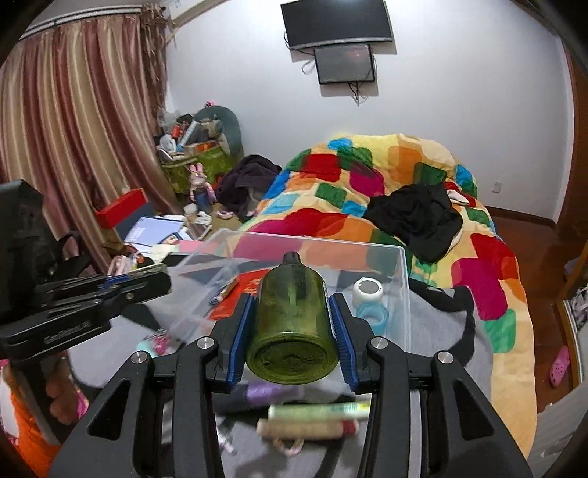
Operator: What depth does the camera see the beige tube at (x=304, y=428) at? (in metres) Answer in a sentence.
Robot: Seen from the camera, the beige tube at (x=304, y=428) lies at a depth of 0.134 metres.
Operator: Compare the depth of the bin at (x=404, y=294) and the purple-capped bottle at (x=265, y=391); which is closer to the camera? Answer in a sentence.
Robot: In the comparison between the bin at (x=404, y=294) and the purple-capped bottle at (x=265, y=391), the closer to the camera is the purple-capped bottle.
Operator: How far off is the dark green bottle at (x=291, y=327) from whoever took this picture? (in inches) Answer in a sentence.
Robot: From where the picture was taken, the dark green bottle at (x=291, y=327) is about 3.4 inches away.
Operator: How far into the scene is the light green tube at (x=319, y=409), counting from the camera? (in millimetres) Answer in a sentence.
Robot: From the viewpoint of this photo, the light green tube at (x=319, y=409) is 150 millimetres away.
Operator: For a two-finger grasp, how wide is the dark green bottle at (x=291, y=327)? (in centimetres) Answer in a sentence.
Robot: Side to side, the width of the dark green bottle at (x=291, y=327) is about 3.5 centimetres.
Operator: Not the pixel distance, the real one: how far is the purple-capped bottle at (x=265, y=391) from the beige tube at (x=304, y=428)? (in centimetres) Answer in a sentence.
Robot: The distance separating the purple-capped bottle at (x=265, y=391) and the beige tube at (x=304, y=428) is roughly 4.6 centimetres.
